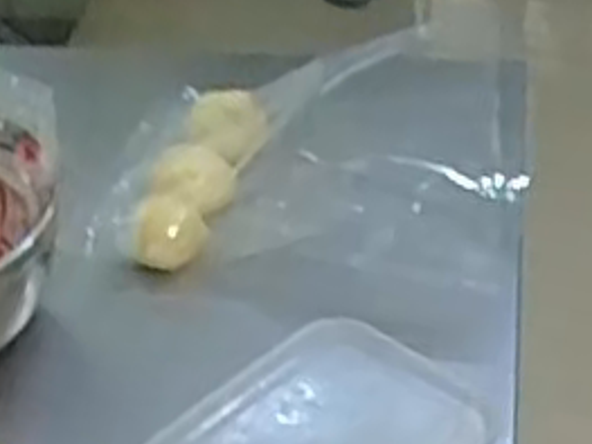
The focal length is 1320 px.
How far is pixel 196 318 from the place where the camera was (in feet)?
2.885

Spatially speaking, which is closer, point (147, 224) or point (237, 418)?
point (237, 418)

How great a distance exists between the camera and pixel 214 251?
907 mm

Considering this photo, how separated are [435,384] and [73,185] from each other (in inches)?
11.89

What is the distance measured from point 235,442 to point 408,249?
0.644 feet

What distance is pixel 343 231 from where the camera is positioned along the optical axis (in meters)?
0.870

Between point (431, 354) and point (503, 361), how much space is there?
0.144 ft

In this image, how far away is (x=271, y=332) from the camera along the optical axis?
34.42 inches

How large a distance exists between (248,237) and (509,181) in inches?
7.03

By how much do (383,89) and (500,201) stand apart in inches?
4.44

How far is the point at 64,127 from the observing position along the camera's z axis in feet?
3.128

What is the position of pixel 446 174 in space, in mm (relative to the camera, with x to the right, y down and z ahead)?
(102, -31, 901)

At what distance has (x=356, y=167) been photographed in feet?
3.141

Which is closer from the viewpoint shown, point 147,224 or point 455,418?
point 455,418

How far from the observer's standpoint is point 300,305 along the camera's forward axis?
0.867m

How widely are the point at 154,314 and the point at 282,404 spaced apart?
0.513ft

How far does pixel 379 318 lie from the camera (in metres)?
0.829

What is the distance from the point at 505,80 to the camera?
3.182ft

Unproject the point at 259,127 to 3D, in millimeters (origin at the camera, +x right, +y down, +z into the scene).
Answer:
(-26, -67, 957)

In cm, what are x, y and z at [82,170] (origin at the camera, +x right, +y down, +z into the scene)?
(-15.0, -3.6, 92.9)
